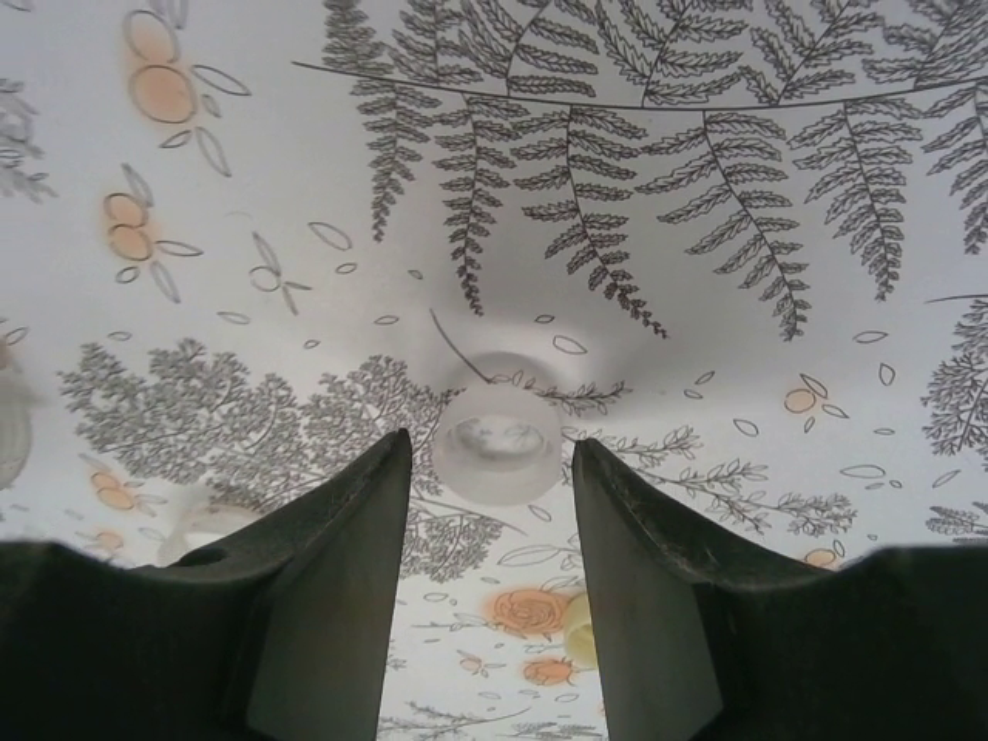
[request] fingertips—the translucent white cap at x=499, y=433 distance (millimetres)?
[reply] 13 mm
